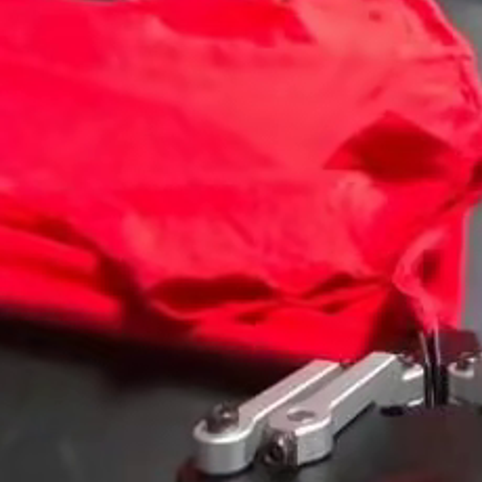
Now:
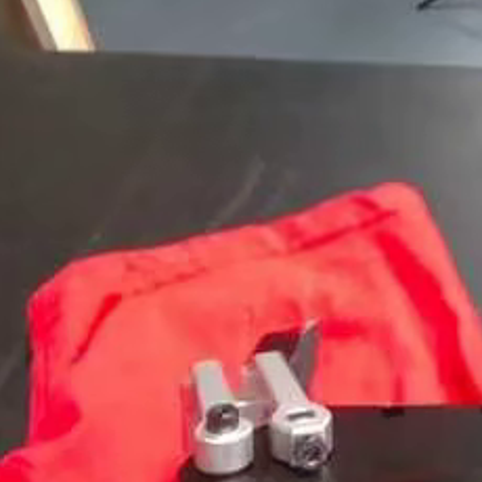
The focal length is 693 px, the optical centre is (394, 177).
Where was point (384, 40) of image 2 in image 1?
hidden
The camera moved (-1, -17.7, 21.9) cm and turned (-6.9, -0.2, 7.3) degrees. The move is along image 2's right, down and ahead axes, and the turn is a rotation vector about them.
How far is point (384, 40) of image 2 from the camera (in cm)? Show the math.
Same point in image 1: hidden, so can't triangulate
Estimated depth ≈ 207.7 cm
